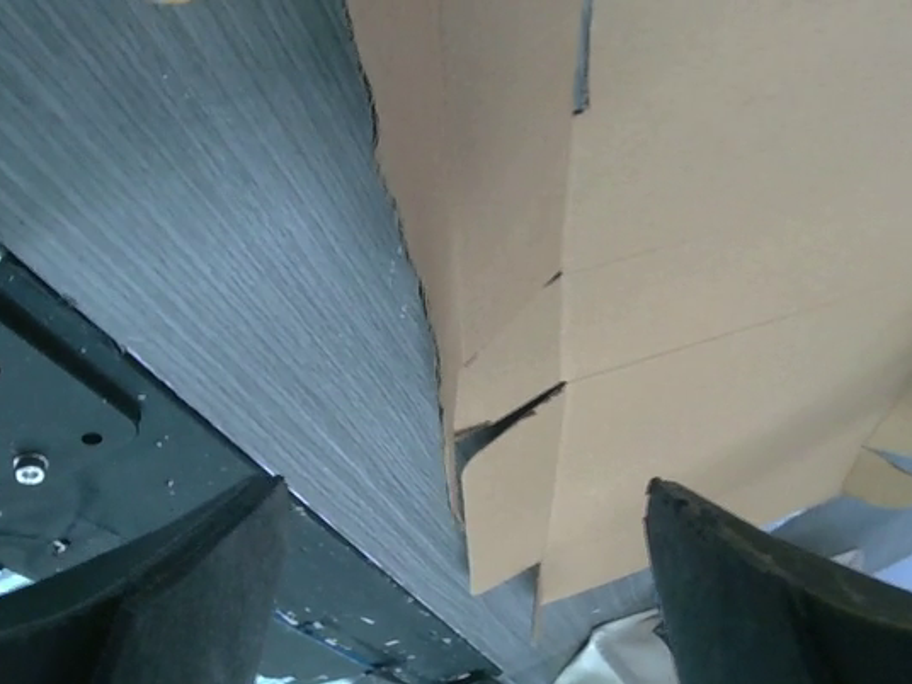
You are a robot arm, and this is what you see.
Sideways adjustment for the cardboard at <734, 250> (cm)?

right: 10.8 centimeters

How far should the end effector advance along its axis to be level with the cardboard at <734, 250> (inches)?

5.6 inches

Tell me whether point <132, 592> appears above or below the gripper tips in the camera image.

below

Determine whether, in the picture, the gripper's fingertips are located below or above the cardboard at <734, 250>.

below

